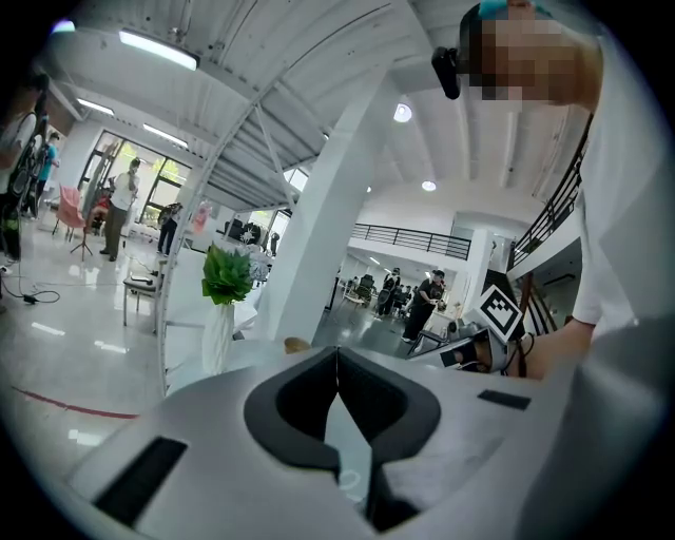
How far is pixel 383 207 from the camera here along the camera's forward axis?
6710mm

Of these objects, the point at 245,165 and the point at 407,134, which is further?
the point at 407,134

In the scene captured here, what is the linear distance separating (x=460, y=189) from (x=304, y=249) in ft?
24.069

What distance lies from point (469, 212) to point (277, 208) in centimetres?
685.8

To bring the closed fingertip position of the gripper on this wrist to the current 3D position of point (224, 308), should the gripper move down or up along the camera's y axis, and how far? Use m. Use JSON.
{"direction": "down", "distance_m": 0.034}

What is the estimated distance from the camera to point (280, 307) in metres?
0.647

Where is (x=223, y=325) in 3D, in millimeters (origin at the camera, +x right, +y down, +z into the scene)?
(-261, 128, 309)

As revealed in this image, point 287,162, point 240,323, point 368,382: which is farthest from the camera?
point 287,162

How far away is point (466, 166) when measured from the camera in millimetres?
3953

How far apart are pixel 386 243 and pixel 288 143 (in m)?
5.889

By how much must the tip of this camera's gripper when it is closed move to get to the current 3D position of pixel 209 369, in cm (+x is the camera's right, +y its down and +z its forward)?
(-33.6, 20.4, 19.4)

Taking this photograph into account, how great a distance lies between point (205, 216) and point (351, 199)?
2.689ft

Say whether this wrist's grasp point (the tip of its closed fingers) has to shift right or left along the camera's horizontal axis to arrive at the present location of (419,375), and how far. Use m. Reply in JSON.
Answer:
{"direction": "right", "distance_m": 0.032}

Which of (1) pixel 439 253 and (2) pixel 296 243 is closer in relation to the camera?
(2) pixel 296 243

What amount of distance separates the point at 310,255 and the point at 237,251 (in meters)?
0.342

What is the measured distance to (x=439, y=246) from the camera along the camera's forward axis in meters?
5.237

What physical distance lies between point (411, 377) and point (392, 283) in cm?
509.1

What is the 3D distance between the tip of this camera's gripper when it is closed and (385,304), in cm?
469.6

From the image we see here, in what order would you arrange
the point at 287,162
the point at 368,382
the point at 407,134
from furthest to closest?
the point at 407,134
the point at 287,162
the point at 368,382

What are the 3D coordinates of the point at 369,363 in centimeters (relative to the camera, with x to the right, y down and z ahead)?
(1.9, 5.3, 8.2)

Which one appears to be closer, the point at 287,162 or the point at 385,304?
the point at 287,162

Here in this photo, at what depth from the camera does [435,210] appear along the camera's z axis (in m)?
5.469

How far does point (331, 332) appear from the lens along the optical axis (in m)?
2.260

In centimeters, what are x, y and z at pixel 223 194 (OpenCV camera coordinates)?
(-114.1, -75.7, 131.2)

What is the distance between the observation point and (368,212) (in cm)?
706.0

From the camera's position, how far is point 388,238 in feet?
20.878

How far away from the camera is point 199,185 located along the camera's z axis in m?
0.453
